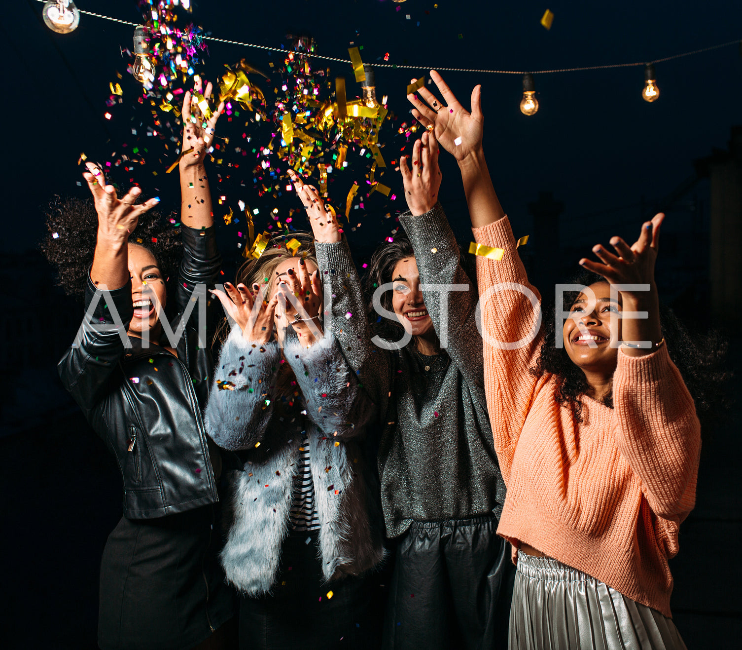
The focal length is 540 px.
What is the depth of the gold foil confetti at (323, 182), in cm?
148.3
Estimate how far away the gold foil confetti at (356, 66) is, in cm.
130.7
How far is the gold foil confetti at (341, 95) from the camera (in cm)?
131.7
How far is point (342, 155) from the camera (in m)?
1.472
